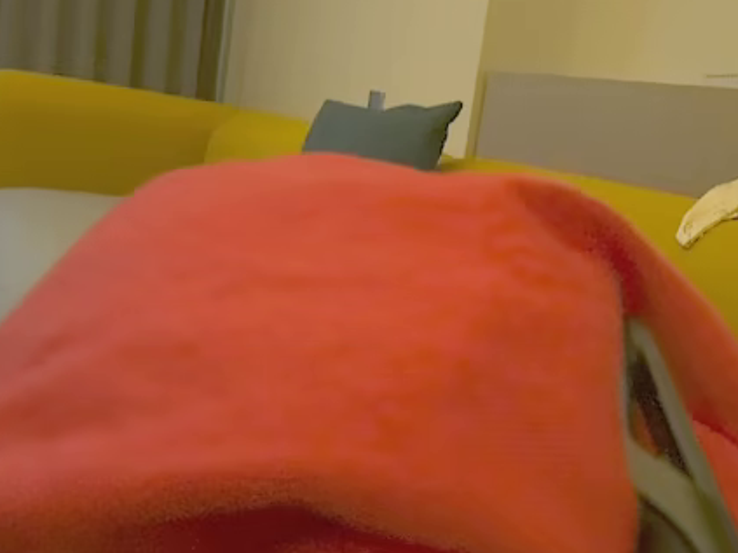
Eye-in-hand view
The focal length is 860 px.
Tell me which of the spot at x=703, y=232 and the spot at x=157, y=82 sits nearer to the lens.
Answer: spot at x=703, y=232
Please report the distance between the lens and the spot at x=733, y=304. Answer in feet. Number only.
Answer: 3.4
At what distance from the camera does the spot at x=152, y=21 appear (feet)? Number only.
Answer: 12.1
Would you say the spot at x=585, y=23 is behind the spot at x=695, y=218, depth-wise, from the camera's view? Answer yes or no.
Answer: yes
The spot at x=585, y=23 is how far from the spot at x=157, y=82 (feet)? Number only.
Answer: 6.9
What is the distance between the spot at x=703, y=232 and the spot at x=152, y=21, measured point to point (feet)? Number only.
Answer: 9.9
